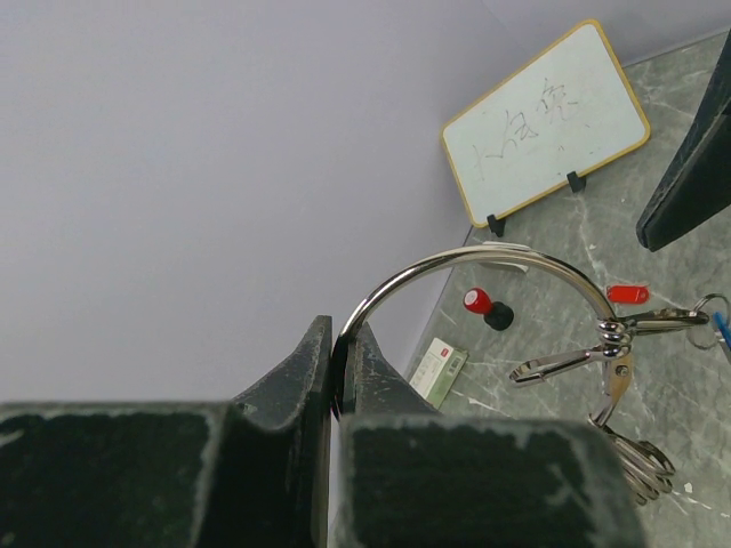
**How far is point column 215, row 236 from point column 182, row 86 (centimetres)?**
My estimate is 21.2 centimetres.

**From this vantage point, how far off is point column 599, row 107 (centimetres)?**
About 64.3 centimetres from the camera.

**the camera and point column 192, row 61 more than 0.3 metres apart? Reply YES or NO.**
YES

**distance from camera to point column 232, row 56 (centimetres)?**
Maybe 63.9 centimetres.

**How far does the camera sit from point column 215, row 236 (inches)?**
25.7 inches or so.

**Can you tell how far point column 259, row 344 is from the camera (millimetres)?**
About 699 millimetres from the camera.

